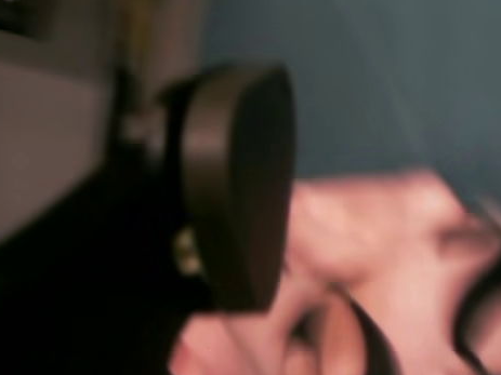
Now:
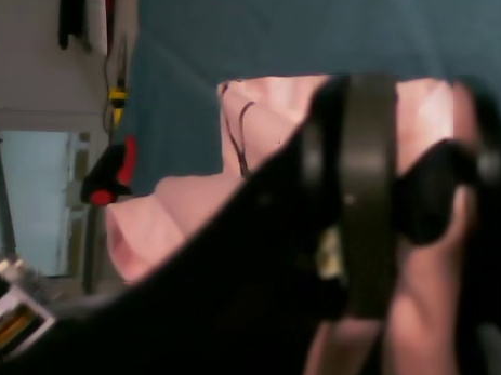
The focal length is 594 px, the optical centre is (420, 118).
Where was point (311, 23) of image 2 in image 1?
[329, 135]
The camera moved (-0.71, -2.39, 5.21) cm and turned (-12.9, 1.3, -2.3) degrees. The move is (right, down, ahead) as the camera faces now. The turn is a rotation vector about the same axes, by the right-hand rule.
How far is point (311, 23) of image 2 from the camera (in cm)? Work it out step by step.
Match in image 1: (329, 135)
Lens distortion: small
Corrected for the turn = (329, 135) rotated by (12.9, -1.3, 2.3) degrees = (315, -5)
Parallax in y = -5 - 23 = -28 px
Pixels from centre = -5 - 118 = -123 px
Depth = (focal length * move down - pixels from centre * move ahead) / parallax = (594 * (-2.39) - (-123) * 5.21) / (-28) = (-1419.66 - (-640.83)) / (-28) = -778.83 / (-28) = 27.8 cm
